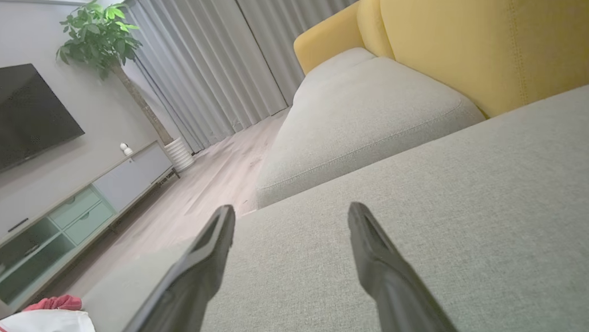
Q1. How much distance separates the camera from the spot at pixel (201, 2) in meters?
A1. 3.57 metres

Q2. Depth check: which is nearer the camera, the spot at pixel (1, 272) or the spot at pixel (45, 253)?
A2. the spot at pixel (1, 272)

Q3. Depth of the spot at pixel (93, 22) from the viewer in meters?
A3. 2.90 metres

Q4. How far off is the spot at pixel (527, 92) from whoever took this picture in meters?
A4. 0.51 metres

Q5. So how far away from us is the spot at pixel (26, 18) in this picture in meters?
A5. 2.65 metres

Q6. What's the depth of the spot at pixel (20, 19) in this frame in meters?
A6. 2.59 metres

